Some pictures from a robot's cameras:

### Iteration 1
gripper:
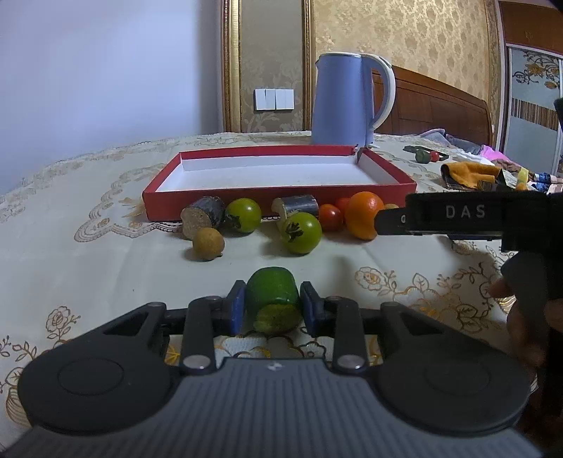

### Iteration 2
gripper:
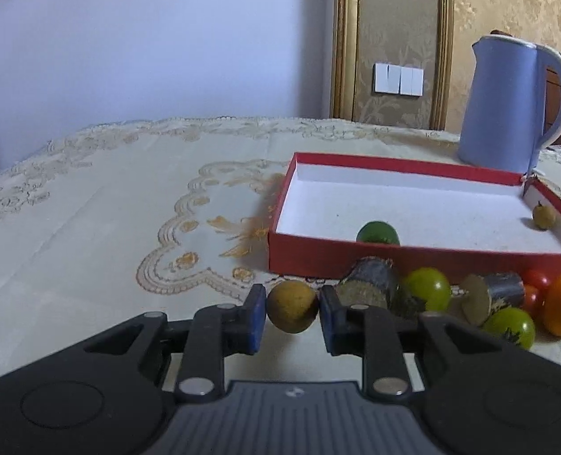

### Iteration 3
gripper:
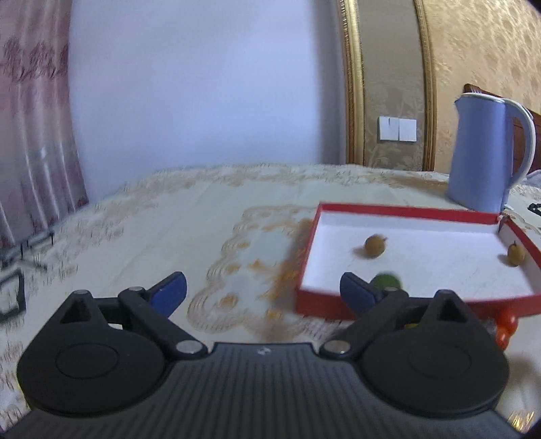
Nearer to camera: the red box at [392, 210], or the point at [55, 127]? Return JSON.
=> {"estimate": "red box at [392, 210]"}
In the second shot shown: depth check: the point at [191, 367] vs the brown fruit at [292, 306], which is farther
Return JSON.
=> {"estimate": "brown fruit at [292, 306]"}
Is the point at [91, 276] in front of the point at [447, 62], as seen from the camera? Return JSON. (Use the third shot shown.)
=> {"estimate": true}
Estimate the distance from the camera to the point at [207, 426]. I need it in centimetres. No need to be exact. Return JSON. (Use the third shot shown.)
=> {"estimate_cm": 3}
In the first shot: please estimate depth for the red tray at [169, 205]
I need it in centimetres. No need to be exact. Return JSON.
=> {"estimate_cm": 26}
